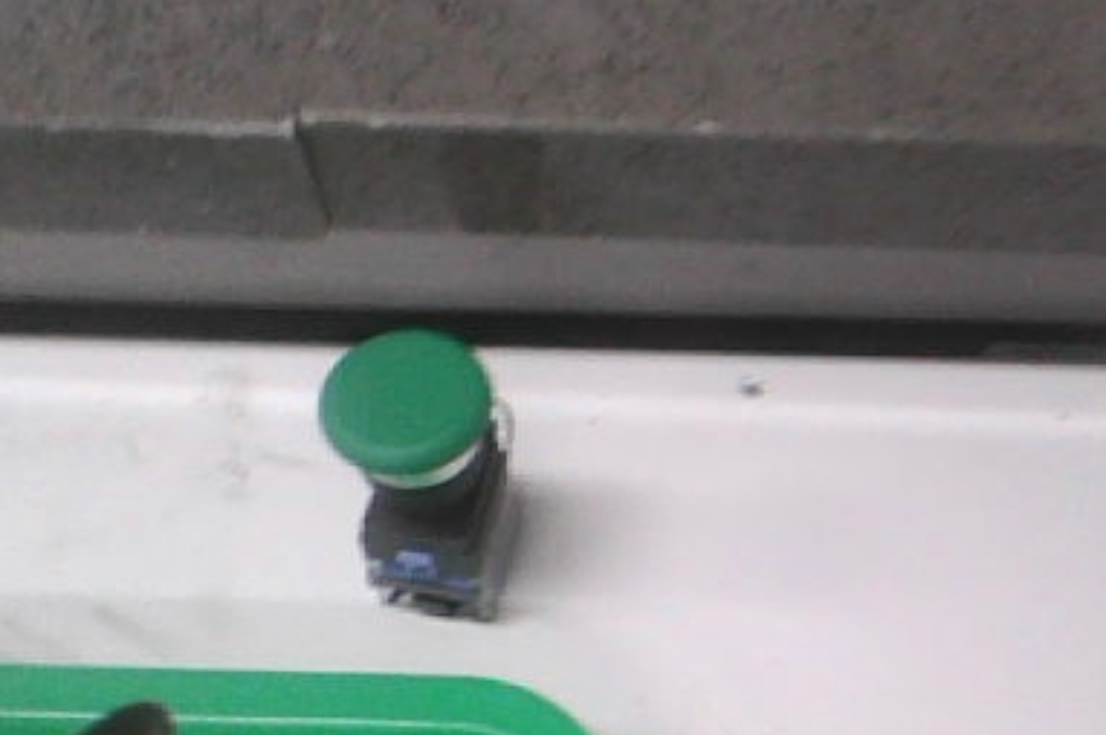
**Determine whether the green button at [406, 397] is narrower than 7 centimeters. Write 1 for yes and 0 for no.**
1

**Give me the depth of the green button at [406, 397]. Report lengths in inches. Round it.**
12 inches, roughly.

